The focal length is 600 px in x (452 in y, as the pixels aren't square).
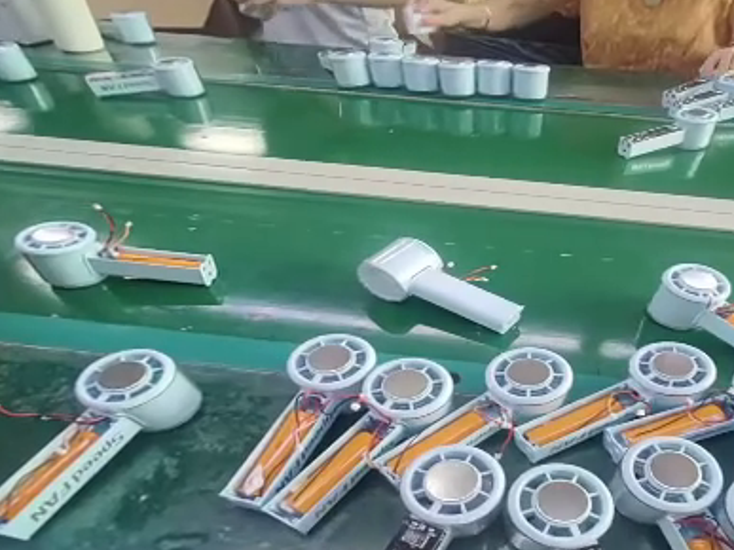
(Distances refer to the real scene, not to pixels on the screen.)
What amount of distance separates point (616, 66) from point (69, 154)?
981 mm

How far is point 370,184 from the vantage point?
771 millimetres

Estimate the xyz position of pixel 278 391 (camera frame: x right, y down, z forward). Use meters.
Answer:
(-0.064, 0.120, 0.481)

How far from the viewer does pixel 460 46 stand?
1.683 meters

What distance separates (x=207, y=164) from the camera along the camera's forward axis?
0.847 metres

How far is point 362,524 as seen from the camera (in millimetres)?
367

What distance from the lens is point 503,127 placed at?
1.064 meters

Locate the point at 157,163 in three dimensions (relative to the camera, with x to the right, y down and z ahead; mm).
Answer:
(-249, -182, 868)

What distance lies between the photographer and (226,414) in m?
0.465

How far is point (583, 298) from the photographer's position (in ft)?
1.818

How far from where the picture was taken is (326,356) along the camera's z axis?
42.4 centimetres

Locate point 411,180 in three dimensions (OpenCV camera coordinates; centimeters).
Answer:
(6.1, -15.1, 76.2)

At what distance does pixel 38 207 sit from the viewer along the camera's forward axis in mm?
802

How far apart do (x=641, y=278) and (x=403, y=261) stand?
0.238 m
